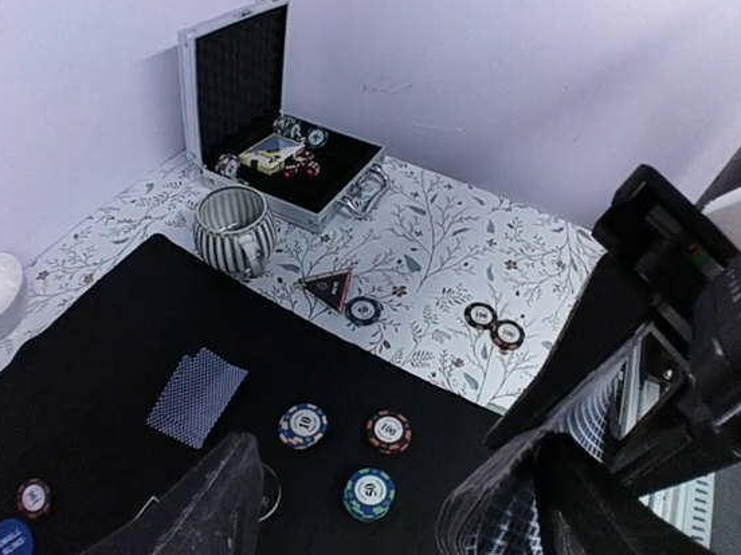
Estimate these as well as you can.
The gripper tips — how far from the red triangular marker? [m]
That's about 0.444 meters.
